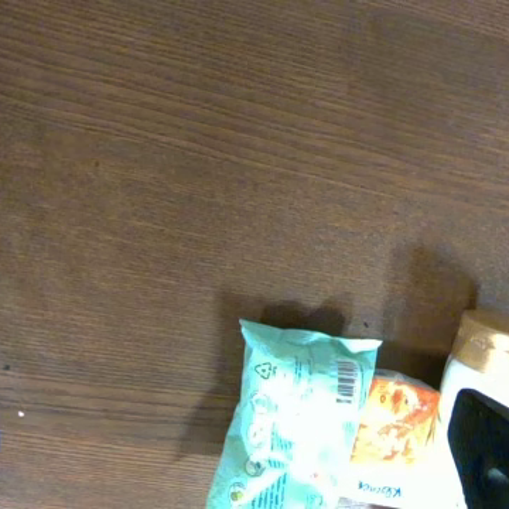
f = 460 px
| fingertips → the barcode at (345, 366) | 7 inches |
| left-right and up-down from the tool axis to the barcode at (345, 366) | right: 3 inches, then down: 4 inches |
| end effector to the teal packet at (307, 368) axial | 5 inches |
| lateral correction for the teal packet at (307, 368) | right |
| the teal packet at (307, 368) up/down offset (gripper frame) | down: 4 inches |
